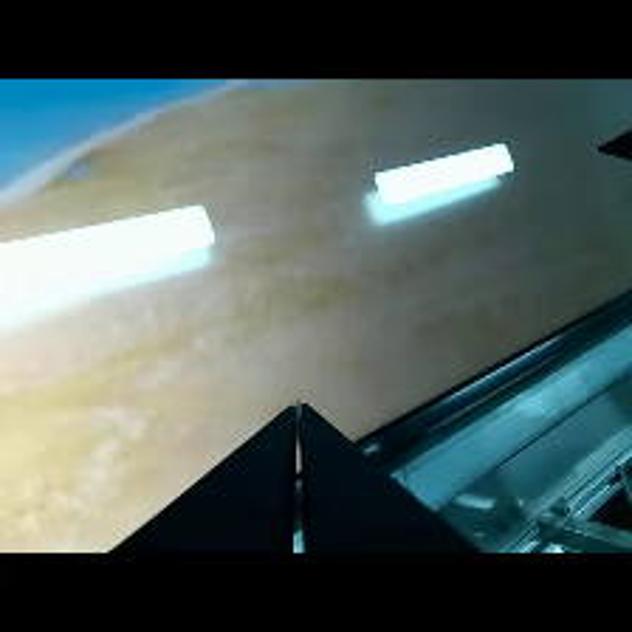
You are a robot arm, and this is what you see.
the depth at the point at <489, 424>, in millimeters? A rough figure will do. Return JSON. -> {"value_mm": 543}
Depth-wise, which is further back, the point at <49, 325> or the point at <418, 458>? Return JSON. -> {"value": "point at <418, 458>"}
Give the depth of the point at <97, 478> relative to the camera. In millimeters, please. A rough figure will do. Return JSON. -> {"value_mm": 371}
